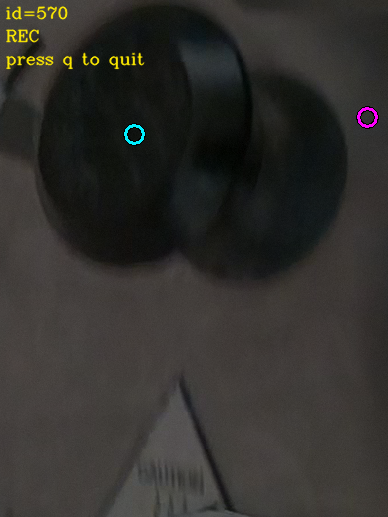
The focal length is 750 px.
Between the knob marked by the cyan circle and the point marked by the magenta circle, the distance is 3.9 cm.
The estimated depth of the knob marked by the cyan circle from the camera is 12.0 cm.
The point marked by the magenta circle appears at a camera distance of 12.5 cm.
